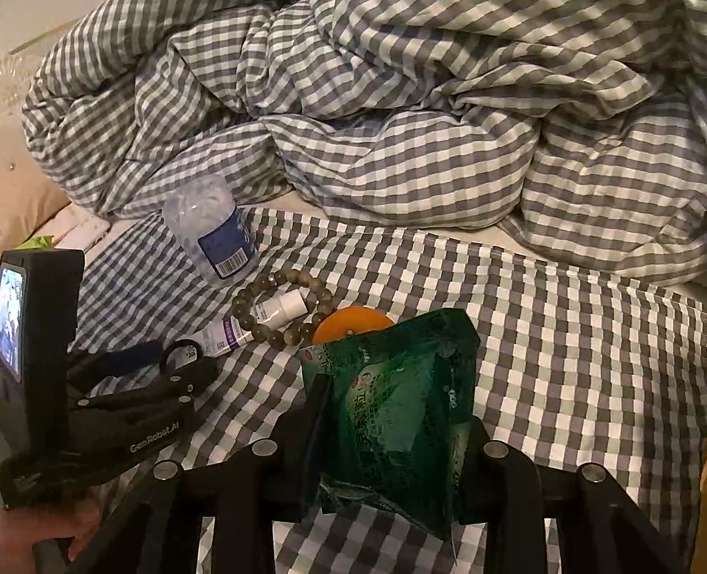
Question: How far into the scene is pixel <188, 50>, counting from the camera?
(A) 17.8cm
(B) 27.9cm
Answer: B

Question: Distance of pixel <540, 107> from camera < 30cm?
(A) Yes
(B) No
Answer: A

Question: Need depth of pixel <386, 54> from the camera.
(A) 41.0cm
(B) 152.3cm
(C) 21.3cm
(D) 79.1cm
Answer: C

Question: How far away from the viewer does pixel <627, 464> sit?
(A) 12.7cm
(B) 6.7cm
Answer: A

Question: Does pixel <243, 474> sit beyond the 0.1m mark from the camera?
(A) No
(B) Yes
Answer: A

